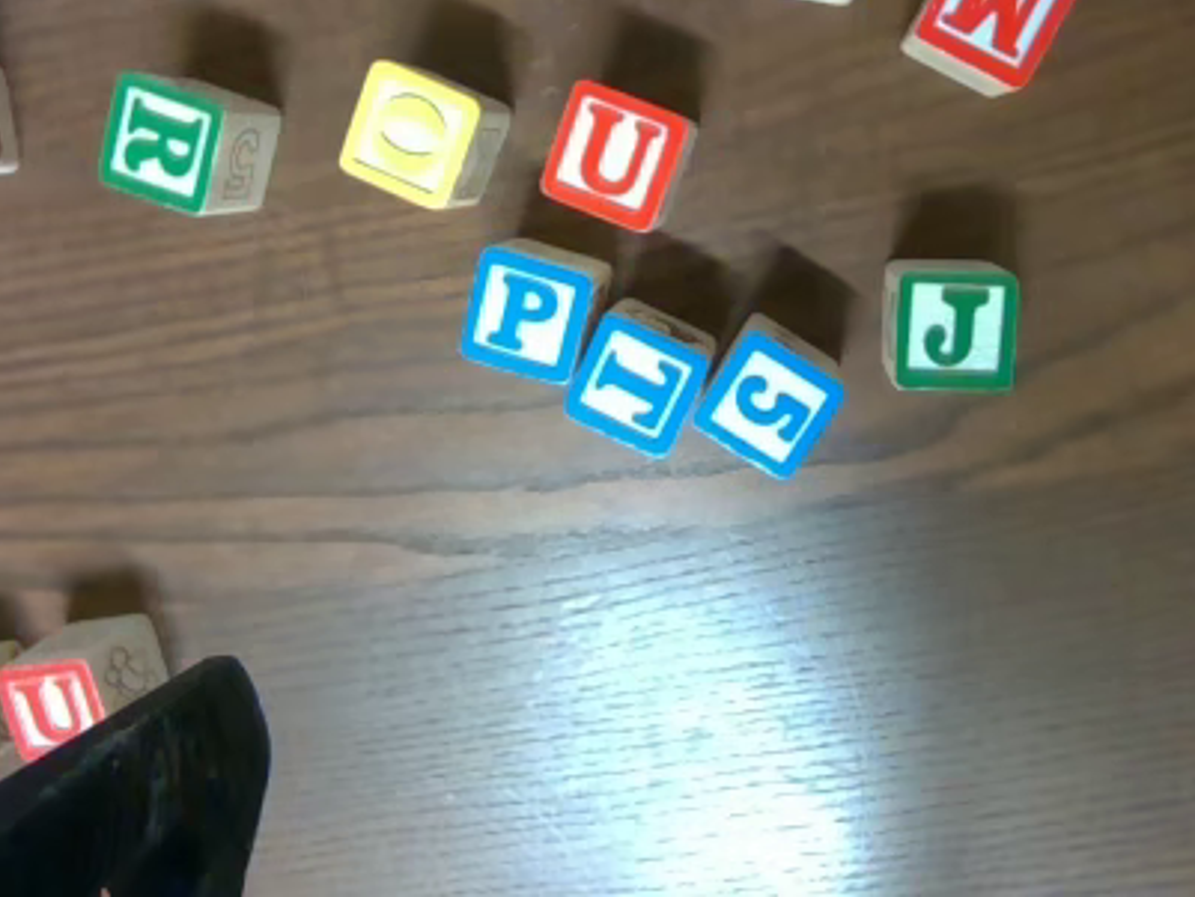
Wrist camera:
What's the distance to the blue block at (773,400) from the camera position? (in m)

0.250 metres

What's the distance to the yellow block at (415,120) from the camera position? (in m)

0.242 metres

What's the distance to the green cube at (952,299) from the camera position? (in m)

0.242 metres

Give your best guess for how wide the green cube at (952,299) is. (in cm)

3.3 centimetres

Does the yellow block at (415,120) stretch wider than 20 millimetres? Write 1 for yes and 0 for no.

1

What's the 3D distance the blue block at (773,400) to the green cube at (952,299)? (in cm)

5.2 centimetres

